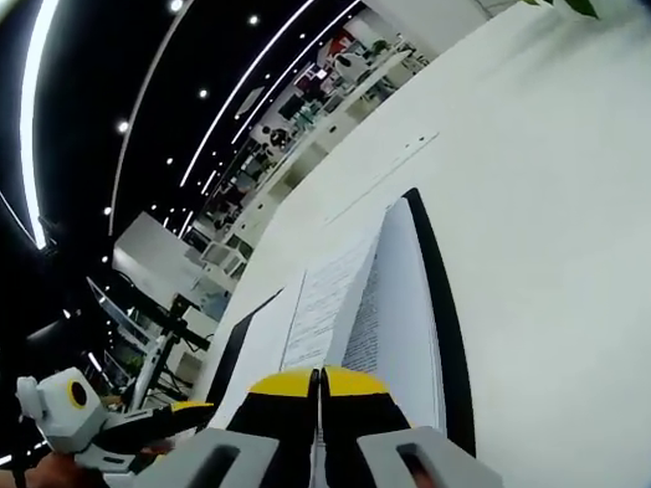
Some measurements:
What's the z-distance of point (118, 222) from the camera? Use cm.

roughly 374.5 cm

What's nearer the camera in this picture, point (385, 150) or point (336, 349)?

point (336, 349)

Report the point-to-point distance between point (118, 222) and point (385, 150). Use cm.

roughly 510.2 cm

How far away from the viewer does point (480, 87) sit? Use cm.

roughly 32.4 cm

